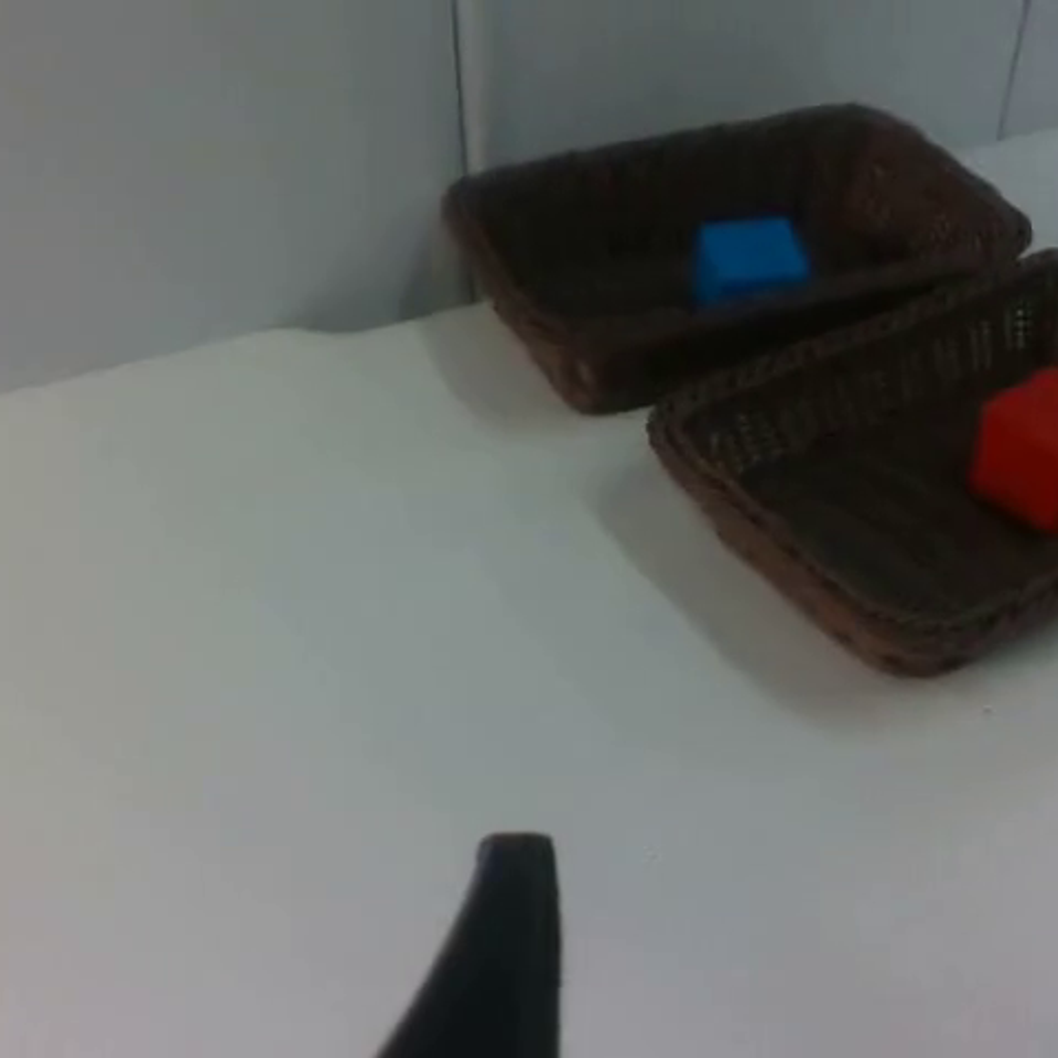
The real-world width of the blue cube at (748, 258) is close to 5.6cm.
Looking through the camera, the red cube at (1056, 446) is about 59.6cm away.
